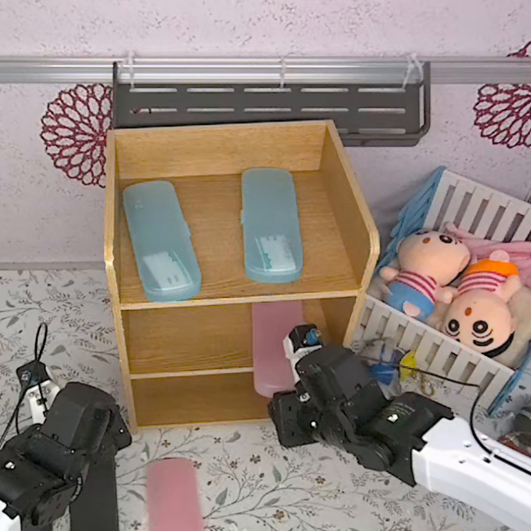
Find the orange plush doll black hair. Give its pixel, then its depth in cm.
(479, 316), 97.3 cm
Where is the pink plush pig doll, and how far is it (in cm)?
(428, 261), 105.0 cm
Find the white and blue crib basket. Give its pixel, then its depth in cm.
(473, 281), 103.7 cm
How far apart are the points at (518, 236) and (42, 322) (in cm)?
87.8
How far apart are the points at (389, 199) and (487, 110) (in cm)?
22.1
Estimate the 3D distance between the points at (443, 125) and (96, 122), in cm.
60.1
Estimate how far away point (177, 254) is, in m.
0.780
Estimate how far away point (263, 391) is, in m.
0.838
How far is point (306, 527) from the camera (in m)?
0.898
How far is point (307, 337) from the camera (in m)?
0.756
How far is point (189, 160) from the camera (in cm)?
89.0
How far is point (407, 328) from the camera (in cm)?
103.3
